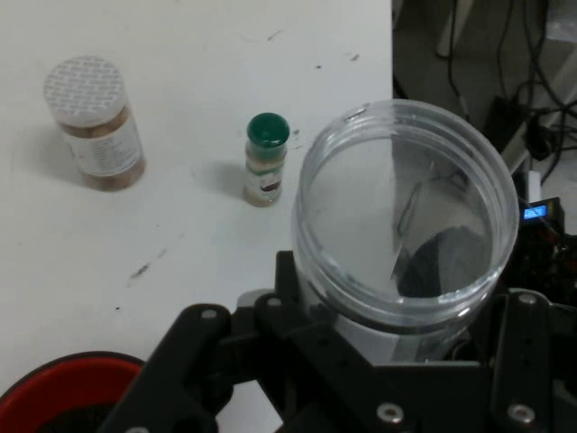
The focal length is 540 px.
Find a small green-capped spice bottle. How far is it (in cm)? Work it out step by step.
Location: (269, 131)
Edge pixels: (246, 158), (283, 160)
Apparent span = sqrt((283 - 246)**2 + (160 - 158)**2) = 37 px
True span ~ 3.3 cm
Depth = focal length * true span / apparent span = 540 * 3.3 / 37 = 48.2 cm
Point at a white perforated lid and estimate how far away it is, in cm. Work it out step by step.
Location: (85, 95)
Edge pixels: (46, 100), (122, 82)
Apparent span = sqrt((122 - 46)**2 + (100 - 82)**2) = 78 px
True span ~ 6.1 cm
Depth = focal length * true span / apparent span = 540 * 6.1 / 78 = 42.2 cm
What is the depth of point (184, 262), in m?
0.511
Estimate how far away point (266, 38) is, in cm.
64.9
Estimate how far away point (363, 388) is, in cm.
10.2
